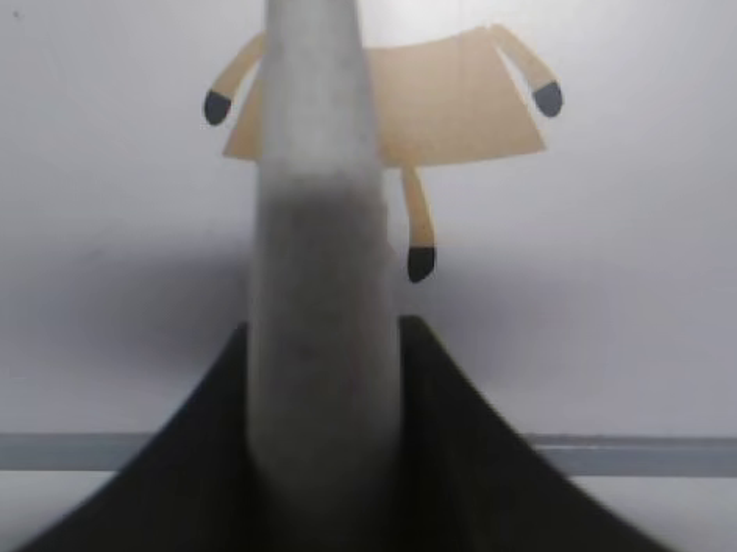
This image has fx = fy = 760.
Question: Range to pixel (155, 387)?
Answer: 16 centimeters.

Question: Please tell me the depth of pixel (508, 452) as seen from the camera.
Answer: 8 centimeters.

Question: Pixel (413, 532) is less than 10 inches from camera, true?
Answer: Yes.

